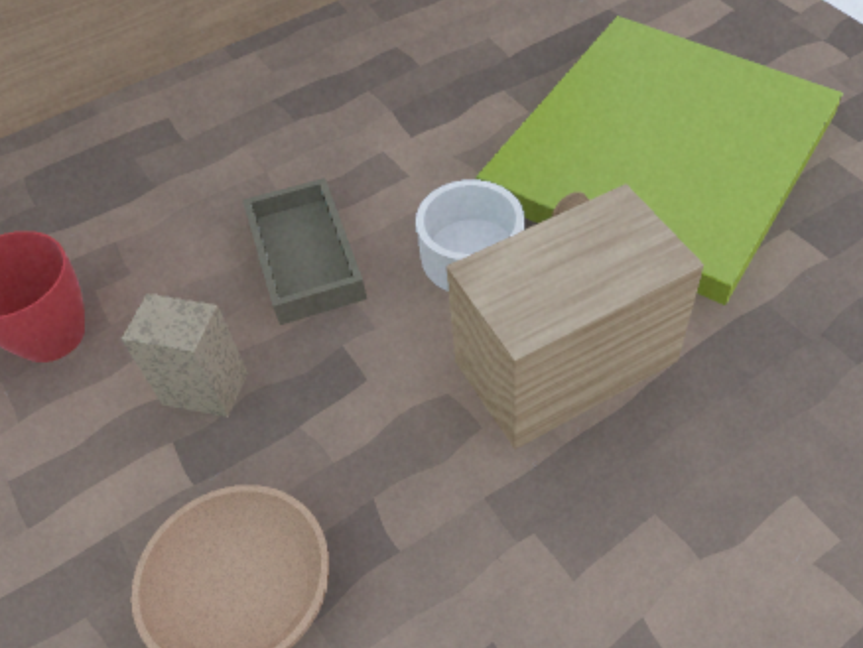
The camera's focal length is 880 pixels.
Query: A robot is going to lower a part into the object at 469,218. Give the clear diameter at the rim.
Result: 5.8 cm
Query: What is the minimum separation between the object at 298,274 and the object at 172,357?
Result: 3.8 cm
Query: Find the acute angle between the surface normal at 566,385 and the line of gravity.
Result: 90 degrees
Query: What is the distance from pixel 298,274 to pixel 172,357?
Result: 12.0 cm
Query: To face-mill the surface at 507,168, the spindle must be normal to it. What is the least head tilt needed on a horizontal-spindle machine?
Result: 90 degrees
